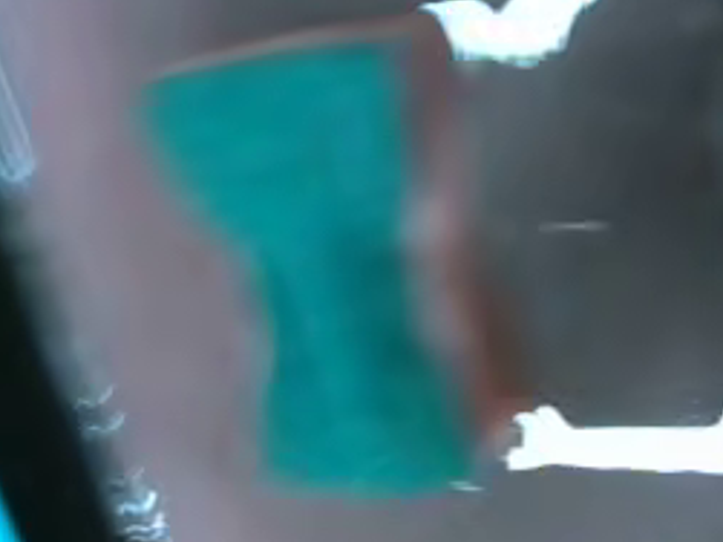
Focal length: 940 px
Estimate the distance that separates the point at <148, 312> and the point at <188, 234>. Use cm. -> ~2.8 centimetres
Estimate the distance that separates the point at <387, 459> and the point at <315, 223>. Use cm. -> ~6.2 centimetres
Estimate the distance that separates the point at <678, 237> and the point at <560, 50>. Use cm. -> ~4.3 centimetres
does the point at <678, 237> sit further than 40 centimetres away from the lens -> No
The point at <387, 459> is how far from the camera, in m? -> ~0.228 metres
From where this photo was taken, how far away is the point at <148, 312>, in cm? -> ~24.1 centimetres
